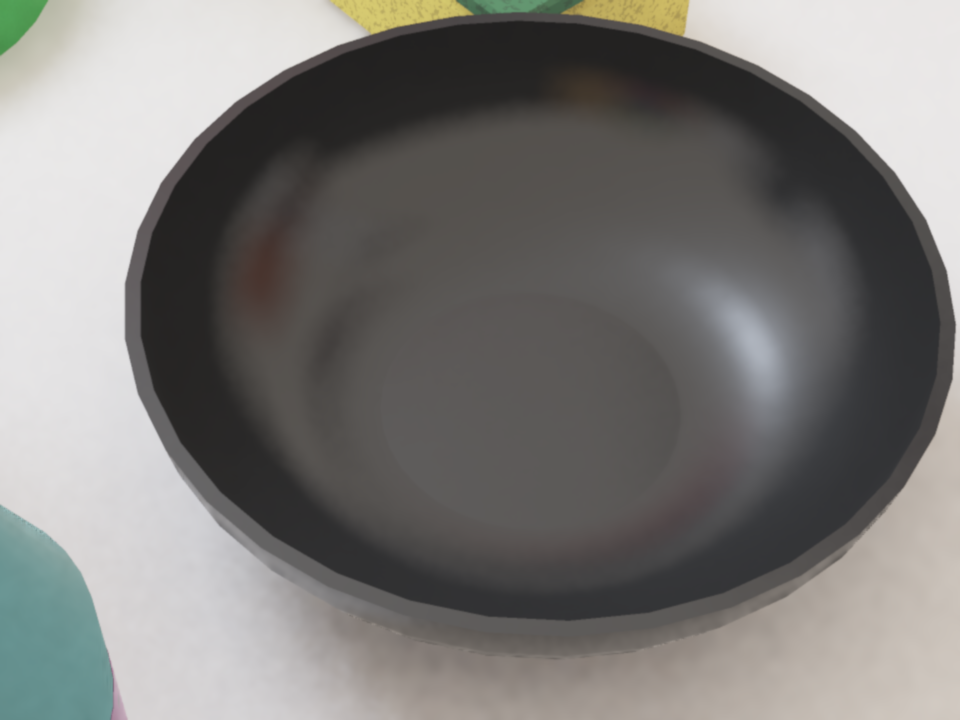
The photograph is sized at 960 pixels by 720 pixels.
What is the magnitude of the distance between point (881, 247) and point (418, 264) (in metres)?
0.102

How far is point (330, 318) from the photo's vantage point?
1.237 feet

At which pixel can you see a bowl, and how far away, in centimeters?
(539,332), 38.0 centimeters

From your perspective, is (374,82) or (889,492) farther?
(374,82)

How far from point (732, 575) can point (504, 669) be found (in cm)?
4.7

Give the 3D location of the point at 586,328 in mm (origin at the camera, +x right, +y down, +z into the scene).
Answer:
(23, -7, 381)

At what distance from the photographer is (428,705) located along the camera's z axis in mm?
325

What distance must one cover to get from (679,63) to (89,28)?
16.0 centimetres

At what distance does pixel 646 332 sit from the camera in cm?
38.0

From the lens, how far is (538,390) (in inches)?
14.53

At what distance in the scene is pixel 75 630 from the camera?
0.216 metres

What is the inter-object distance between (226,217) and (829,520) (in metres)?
0.140

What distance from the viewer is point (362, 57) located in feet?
1.244

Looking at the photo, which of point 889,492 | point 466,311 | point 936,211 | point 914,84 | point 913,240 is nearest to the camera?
point 889,492

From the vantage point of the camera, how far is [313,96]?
37.7 cm

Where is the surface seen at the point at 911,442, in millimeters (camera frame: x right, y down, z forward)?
(78, 15, 312)

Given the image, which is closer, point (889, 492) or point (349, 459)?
point (889, 492)

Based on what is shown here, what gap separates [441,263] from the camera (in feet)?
1.283
